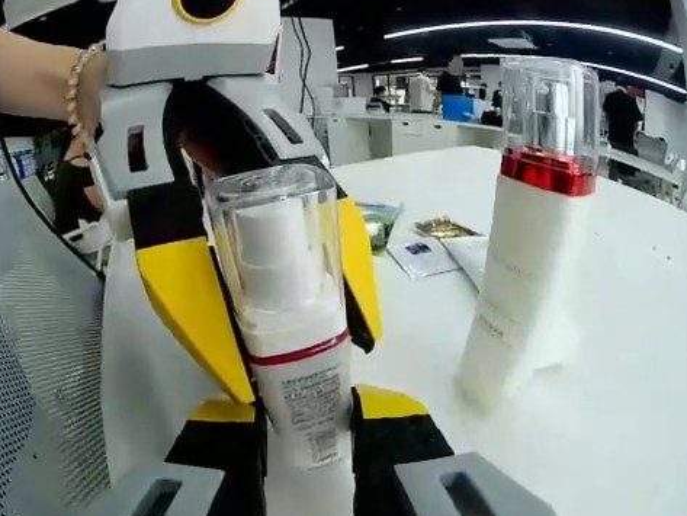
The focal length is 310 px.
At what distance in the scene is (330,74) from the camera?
4.346m

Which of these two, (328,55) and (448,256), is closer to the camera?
(448,256)

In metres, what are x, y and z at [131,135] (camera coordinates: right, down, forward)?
(-0.073, -0.044, 0.083)

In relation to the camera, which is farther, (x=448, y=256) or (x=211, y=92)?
(x=448, y=256)

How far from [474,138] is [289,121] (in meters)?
2.882

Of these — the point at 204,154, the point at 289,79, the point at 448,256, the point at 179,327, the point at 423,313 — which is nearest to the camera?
the point at 179,327

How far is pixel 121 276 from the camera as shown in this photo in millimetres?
292

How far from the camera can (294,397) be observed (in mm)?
80

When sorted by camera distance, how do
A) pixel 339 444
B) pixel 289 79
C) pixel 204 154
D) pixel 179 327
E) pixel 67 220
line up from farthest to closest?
pixel 289 79 → pixel 67 220 → pixel 204 154 → pixel 339 444 → pixel 179 327

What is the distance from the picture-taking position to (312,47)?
405.4 centimetres

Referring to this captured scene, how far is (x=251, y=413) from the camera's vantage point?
0.084 m

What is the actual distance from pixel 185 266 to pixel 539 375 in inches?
7.96

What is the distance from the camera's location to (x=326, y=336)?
0.076 m

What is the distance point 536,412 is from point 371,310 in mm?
133

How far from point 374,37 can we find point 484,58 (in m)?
2.221

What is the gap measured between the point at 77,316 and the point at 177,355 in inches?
5.00

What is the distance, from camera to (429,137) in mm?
2608

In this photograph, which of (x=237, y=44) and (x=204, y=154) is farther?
(x=204, y=154)

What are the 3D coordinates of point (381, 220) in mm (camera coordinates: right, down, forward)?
(48, -48, 385)

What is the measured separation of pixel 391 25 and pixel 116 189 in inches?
236.65

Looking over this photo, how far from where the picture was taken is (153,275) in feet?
0.228

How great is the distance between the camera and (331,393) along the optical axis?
3.32 inches

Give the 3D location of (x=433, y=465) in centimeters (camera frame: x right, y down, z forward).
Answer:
(2.3, 5.0, 6.0)
